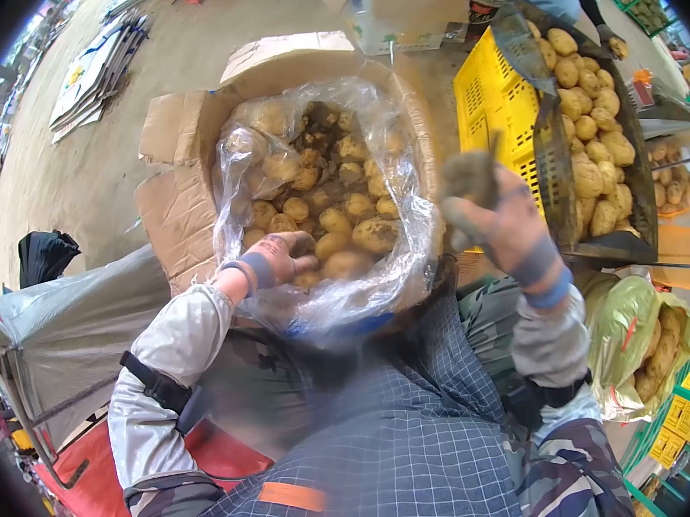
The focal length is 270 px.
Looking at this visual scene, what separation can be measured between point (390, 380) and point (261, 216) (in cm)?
42.2

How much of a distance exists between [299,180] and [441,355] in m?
0.445

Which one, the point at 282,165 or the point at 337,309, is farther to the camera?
the point at 282,165

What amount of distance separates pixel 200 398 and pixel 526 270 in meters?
0.373

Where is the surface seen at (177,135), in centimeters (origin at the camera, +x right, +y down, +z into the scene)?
(-33.0, -24.0, 40.4)

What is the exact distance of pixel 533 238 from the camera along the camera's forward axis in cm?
16.9

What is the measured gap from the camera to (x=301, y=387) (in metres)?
0.380

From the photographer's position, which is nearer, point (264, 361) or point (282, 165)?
point (264, 361)

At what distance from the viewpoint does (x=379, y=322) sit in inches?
16.17

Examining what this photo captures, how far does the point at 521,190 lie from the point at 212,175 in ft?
1.747

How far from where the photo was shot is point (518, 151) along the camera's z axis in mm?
444

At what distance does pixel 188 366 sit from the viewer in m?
0.247

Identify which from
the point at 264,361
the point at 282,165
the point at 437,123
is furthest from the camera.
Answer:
the point at 437,123

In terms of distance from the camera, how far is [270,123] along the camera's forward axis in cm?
46.6

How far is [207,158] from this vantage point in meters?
0.473

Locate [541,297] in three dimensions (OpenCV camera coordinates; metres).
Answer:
(0.166, 0.032, 0.179)

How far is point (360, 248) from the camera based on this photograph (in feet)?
1.889

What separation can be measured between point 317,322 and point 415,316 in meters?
0.343

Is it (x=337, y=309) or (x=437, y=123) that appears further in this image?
(x=437, y=123)

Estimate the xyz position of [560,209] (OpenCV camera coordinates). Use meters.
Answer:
(0.335, -0.080, 0.310)

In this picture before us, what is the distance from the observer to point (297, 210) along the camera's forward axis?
55.0cm

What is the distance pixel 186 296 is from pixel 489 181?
0.348 m

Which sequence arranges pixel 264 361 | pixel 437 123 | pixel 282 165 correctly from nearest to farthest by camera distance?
pixel 264 361, pixel 282 165, pixel 437 123
